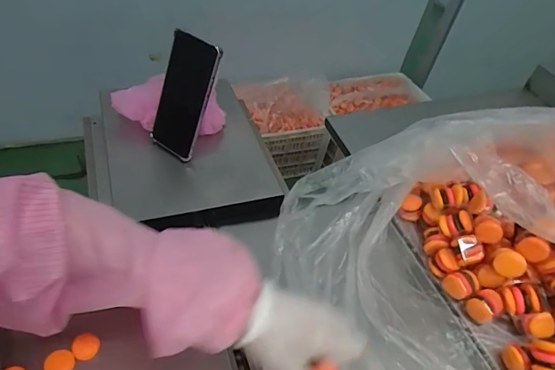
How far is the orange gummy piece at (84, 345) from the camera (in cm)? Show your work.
Edges: (71, 346), (100, 346)
Real size across the view ≈ 3.1 cm
Apparent size = 100 − 71 = 29 px
Focal length ≈ 410 px
Distance = focal length × real size / apparent size = 410 × 3.1 / 29 = 43.8 cm
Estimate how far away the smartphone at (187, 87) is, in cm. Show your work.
Edges: (201, 39), (169, 153)
Real size across the view ≈ 16.9 cm
Apparent size = √((201 − 169)² + (153 − 39)²) = 118 px
Distance = focal length × real size / apparent size = 410 × 16.9 / 118 = 58.7 cm
